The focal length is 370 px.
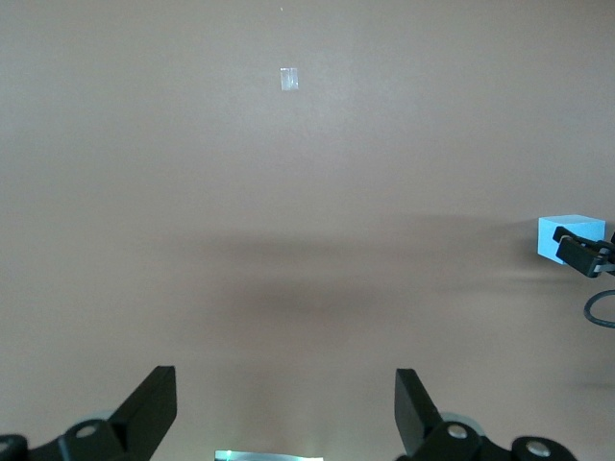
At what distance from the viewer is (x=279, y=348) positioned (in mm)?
629

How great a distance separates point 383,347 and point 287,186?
0.312m

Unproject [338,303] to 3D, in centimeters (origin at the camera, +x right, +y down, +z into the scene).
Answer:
(4.6, 11.3, 61.0)

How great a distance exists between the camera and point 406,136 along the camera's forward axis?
55.1cm

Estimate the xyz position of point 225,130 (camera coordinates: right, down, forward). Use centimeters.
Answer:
(-12.6, -15.5, 55.1)

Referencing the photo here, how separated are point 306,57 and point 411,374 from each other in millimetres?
494

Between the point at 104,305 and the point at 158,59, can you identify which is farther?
the point at 104,305

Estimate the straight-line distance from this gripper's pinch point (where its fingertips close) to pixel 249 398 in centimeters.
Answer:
54.7

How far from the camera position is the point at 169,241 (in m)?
0.590

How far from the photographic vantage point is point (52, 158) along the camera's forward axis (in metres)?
0.562

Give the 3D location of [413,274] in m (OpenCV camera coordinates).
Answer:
(0.166, 0.064, 0.598)

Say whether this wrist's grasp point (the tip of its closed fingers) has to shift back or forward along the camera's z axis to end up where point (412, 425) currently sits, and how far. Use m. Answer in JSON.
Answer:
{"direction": "back", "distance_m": 0.042}

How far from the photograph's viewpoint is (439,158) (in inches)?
21.94

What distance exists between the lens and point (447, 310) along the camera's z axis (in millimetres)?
612

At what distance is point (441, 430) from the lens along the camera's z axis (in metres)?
0.105

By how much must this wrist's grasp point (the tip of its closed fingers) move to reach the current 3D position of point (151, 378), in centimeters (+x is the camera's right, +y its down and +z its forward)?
(-4.8, -0.9, -2.8)

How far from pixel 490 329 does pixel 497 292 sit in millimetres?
67

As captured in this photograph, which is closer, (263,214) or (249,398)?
(263,214)

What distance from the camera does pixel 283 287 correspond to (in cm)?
60.5

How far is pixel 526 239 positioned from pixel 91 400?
787 mm

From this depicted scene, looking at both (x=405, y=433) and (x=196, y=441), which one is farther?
(x=196, y=441)

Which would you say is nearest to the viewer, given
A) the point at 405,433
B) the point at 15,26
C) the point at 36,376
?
the point at 405,433

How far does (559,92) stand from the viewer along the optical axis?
53.5 centimetres

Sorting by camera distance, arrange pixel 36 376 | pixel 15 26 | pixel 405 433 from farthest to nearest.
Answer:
pixel 36 376 > pixel 15 26 > pixel 405 433

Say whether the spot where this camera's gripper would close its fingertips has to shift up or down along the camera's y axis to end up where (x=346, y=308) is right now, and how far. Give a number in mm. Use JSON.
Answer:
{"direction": "down", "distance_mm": 60}

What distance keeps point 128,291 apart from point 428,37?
60.1cm

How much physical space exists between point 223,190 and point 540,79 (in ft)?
1.614
